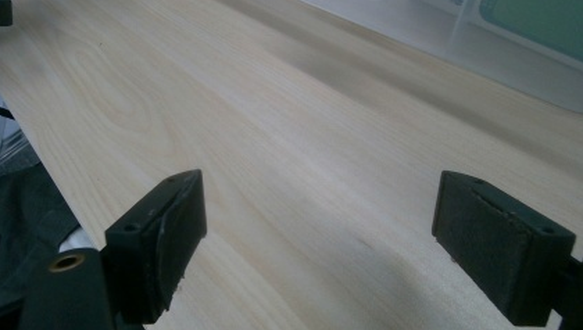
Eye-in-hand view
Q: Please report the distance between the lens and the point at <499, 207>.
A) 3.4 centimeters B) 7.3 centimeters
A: B
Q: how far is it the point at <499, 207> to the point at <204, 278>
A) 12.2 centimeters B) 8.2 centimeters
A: A
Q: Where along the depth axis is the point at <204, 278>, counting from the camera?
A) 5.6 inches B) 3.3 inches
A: A
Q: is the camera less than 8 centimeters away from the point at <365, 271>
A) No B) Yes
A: A
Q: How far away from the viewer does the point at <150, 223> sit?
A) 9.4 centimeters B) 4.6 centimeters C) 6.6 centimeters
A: C
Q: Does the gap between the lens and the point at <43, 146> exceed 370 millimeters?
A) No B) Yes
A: A
